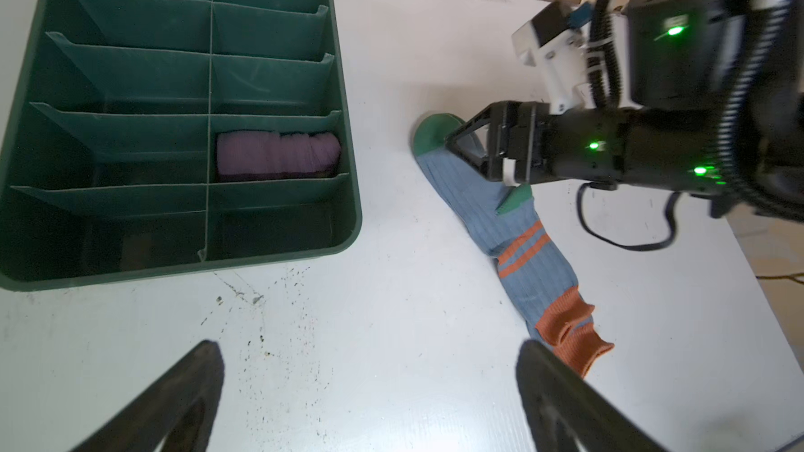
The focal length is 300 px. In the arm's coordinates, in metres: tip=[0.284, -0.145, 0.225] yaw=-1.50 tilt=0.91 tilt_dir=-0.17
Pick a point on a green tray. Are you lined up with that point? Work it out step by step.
Green tray: at (183, 38)
Spot straight below the gripper: (299, 338)
Offset right in the image ≈ -0.147 m
Offset up in the image ≈ 0.272 m
Image right, in the arm's axes = (cos(yaw), sin(yaw)) = (cos(-1.50), sin(-1.50)) = (0.071, -0.997)
Image up, in the arm's axes = (-sin(yaw), cos(yaw)) = (0.997, 0.071)
Move = offset right · image right + offset up · image up = -0.147 · (0.071, -0.997) + 0.272 · (0.997, 0.071) = (0.261, 0.166) m
New position = tip + move = (0.284, -0.145) + (0.261, 0.166) = (0.545, 0.021) m
Distance to move = √(0.261² + 0.166²) = 0.309 m
Lined up (within 0.02 m)? 0.309 ≥ 0.02, so no
